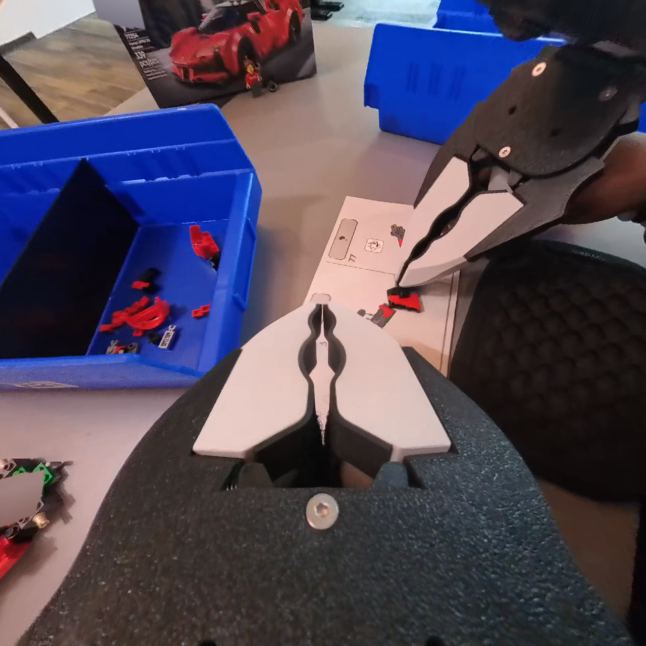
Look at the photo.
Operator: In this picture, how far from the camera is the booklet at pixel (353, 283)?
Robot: 9.8 inches
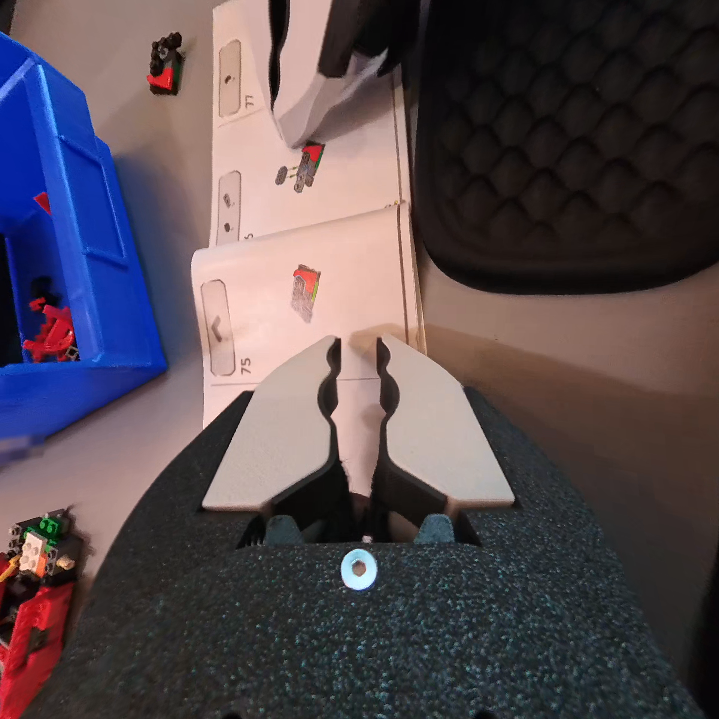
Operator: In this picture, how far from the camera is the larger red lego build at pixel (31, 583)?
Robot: 7.6 inches
